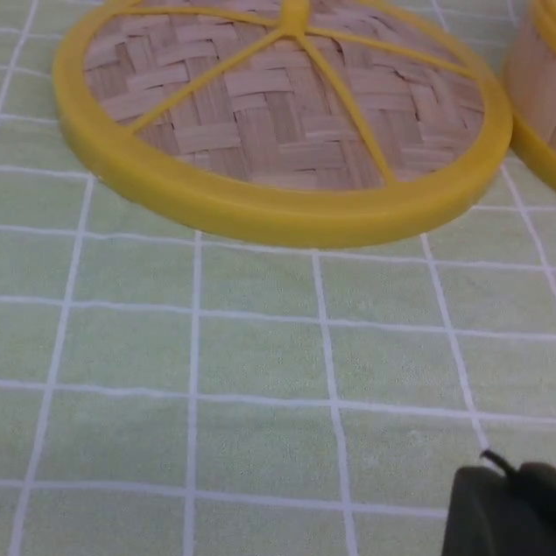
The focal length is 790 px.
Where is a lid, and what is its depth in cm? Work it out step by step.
Pixel: (283, 122)
Edges: (60, 124), (510, 124)
Apparent size = 510 - 60 = 450 px
Physical size: about 20.8 cm
Depth = focal length * physical size / apparent size = 790 * 20.8 / 450 = 36.5 cm
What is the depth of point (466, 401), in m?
0.271
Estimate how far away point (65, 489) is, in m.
0.232
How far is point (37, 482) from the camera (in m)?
0.233
